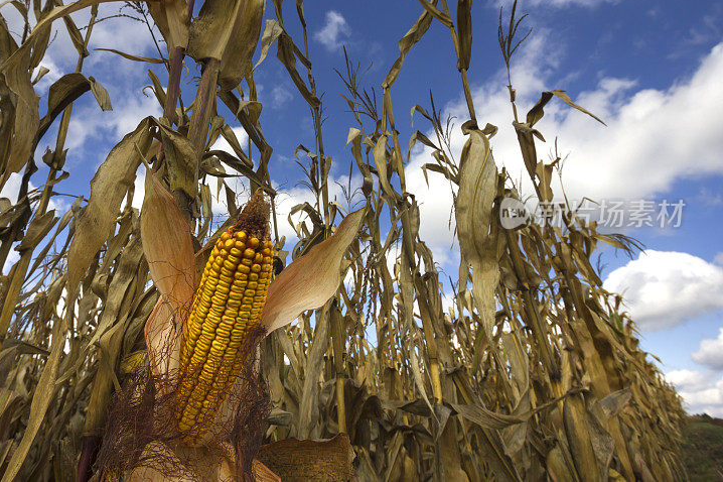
Roughly how far is the surface at x=191, y=395 from the curled leaf near x=310, y=276 in the actual scene? Measure in cm. 11.8 cm
Roughly how far is the corn cob near x=224, y=316 from the surface at x=231, y=245 in the actual scene? Measure in cm. 4.8 cm
Roughly how far is the surface at x=249, y=240 from the surface at x=256, y=215 in the actual scene? Measure in cm. 2.5 cm
Need depth of the curled leaf near x=310, y=276 from the camera. Measure in cm. 38.5 cm
Depth of the surface at x=249, y=240 from the viewer? Measure in cm. 32.5 cm
Estimate how far from the lens the corn cob is. Measure in cm. 33.0 cm
